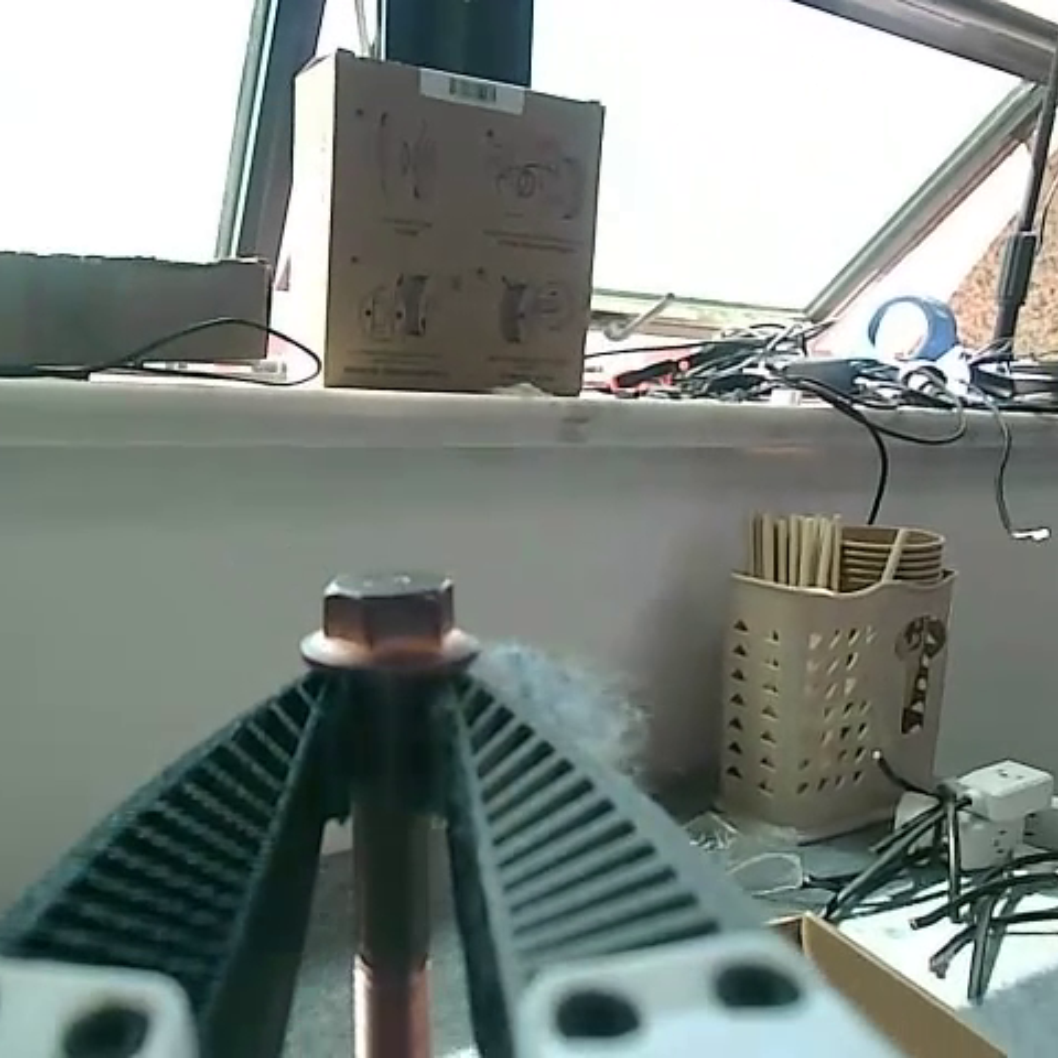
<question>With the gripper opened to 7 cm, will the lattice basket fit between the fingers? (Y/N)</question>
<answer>N</answer>
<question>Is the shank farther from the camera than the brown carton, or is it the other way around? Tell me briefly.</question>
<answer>The brown carton.</answer>
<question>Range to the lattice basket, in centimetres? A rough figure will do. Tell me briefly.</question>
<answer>61 cm from the camera.</answer>
